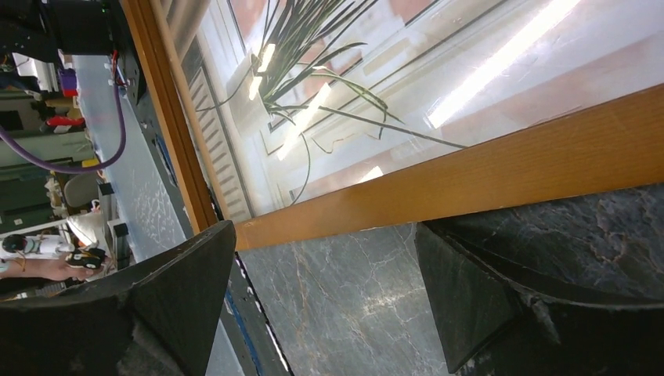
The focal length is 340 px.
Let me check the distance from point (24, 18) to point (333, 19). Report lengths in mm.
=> Estimated: 384 mm.
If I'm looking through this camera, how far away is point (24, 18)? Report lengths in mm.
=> 348 mm or so.
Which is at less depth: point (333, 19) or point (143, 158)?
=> It looks like point (333, 19) is nearer.
